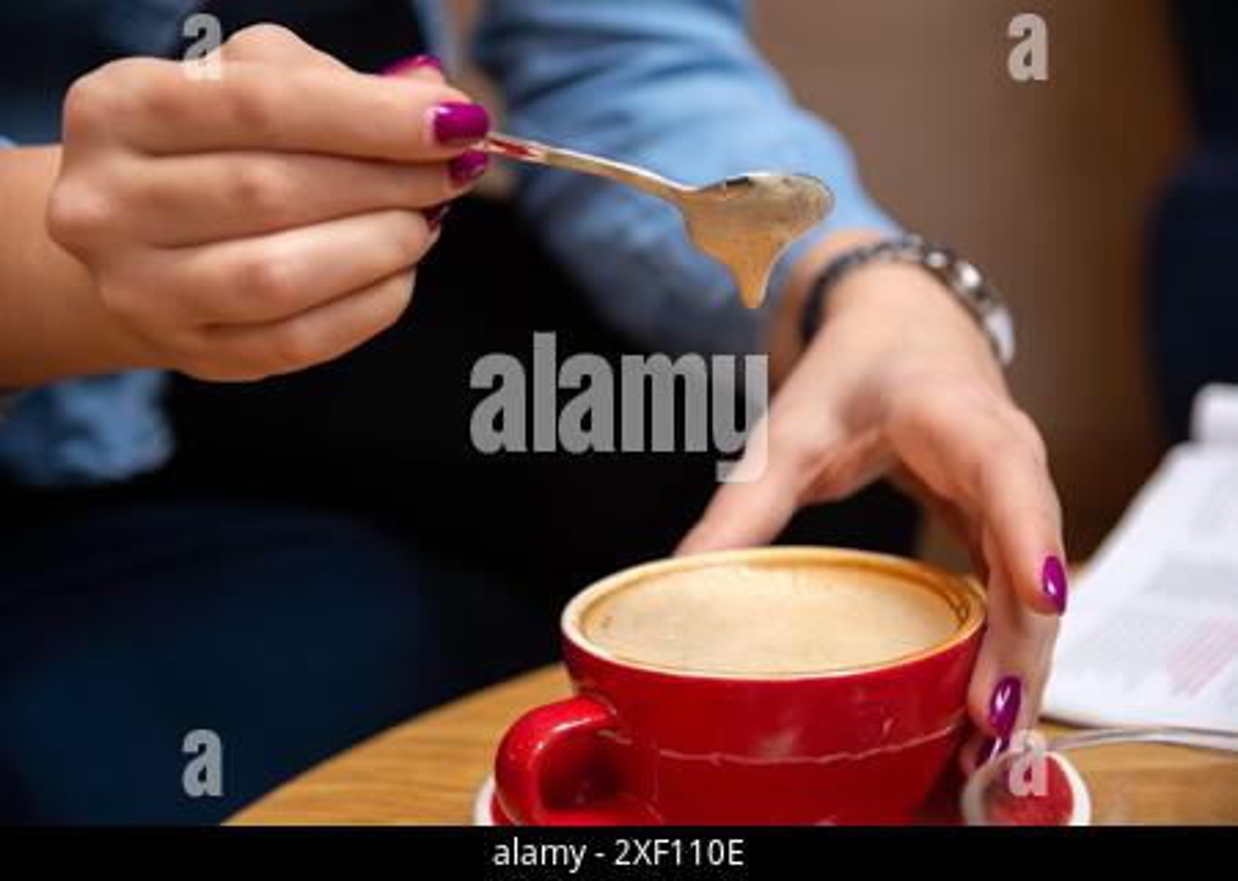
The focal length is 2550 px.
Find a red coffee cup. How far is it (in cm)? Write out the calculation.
Location: (744, 725)
Endpoints: (496, 763), (964, 686)
Size in pixels = sqrt((964 - 496)^2 + (763 - 686)^2) = 474 px
Physical size ≈ 10.4 cm
Distance = focal length * physical size / size in pixels = 2550 * 10.4 / 474 = 55.9 cm
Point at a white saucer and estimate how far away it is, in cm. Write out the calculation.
Location: (969, 797)
Endpoints: (474, 808), (1090, 797)
Size in pixels = sqrt((1090 - 474)^2 + (808 - 797)^2) = 616 px
Physical size ≈ 14.5 cm
Distance = focal length * physical size / size in pixels = 2550 * 14.5 / 616 = 60.0 cm
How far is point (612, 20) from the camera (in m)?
0.89
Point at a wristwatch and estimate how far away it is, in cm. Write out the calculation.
Location: (936, 268)
Endpoints: (823, 271), (1005, 304)
Size in pixels = sqrt((1005 - 823)^2 + (304 - 271)^2) = 185 px
Physical size ≈ 5.3 cm
Distance = focal length * physical size / size in pixels = 2550 * 5.3 / 185 = 73.1 cm
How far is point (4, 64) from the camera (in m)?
0.76
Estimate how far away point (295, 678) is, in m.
0.75
